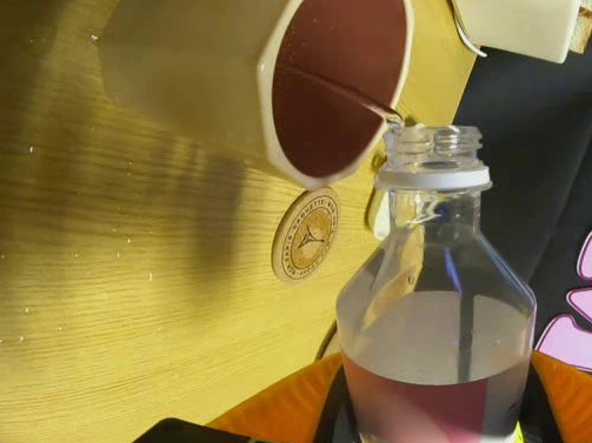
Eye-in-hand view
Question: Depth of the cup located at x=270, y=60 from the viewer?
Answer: 7.6 cm.

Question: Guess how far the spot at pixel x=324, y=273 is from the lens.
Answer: 34.7 cm.

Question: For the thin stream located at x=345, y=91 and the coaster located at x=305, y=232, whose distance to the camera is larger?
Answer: The coaster.

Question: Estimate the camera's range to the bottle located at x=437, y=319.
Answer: 9.0 cm.

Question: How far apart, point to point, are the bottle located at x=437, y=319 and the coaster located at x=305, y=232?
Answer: 20.3 cm.

